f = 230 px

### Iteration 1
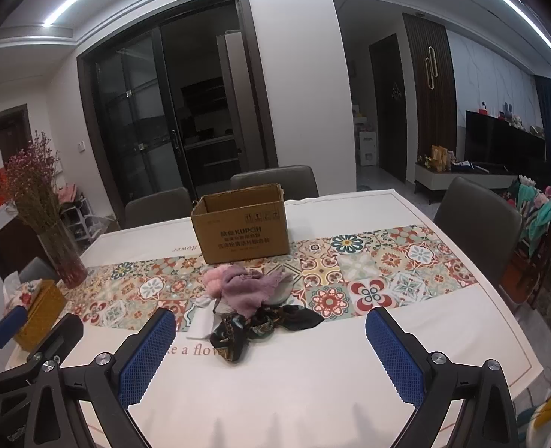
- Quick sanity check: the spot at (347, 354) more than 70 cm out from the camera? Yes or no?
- No
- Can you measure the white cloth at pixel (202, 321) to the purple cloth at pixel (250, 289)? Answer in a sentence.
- I'd say 13.0 cm.
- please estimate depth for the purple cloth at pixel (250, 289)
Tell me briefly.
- Estimated at 42.3 cm.

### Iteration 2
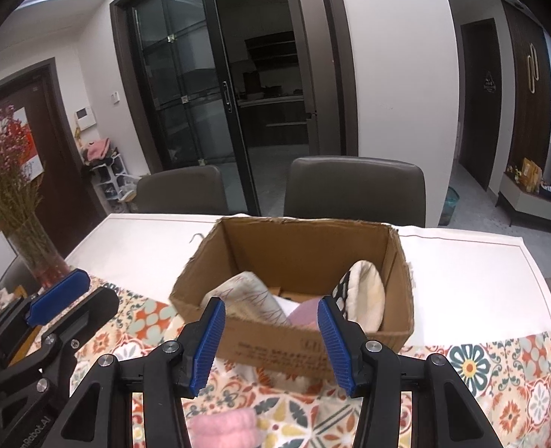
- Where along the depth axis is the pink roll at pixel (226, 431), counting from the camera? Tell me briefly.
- About 15.9 cm from the camera.

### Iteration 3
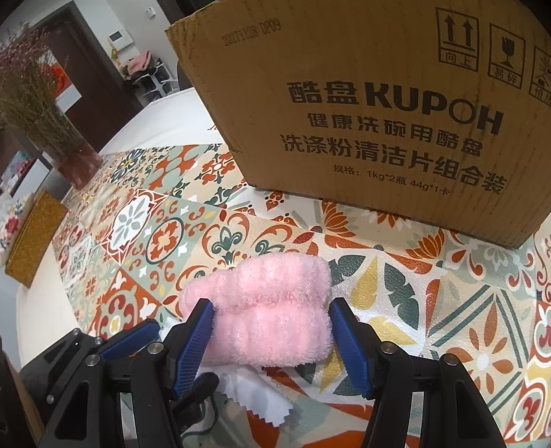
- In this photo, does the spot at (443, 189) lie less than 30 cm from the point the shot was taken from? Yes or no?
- Yes
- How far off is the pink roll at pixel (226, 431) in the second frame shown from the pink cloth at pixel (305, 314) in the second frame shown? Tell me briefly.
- Somewhere around 17.2 cm.
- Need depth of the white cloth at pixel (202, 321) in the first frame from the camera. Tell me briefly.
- 43.3 cm from the camera.
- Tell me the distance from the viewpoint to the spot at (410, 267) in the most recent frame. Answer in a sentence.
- Its depth is about 12.4 cm.
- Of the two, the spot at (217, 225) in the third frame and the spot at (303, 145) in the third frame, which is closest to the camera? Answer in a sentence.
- That would be the spot at (303, 145) in the third frame.
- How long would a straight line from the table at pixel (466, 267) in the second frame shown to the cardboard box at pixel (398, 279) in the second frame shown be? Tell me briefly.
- ~29.2 cm
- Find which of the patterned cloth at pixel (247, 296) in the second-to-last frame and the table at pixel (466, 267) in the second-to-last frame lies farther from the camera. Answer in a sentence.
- The table, it's more distant.
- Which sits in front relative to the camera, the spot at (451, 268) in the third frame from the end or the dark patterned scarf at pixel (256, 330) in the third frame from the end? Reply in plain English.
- The dark patterned scarf at pixel (256, 330) in the third frame from the end, by the look of it.
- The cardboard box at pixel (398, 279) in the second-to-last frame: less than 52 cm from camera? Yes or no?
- Yes
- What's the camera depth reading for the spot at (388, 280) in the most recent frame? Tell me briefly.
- Estimated at 12.5 cm.
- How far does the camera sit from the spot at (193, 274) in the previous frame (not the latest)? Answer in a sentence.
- Its depth is about 24.9 cm.
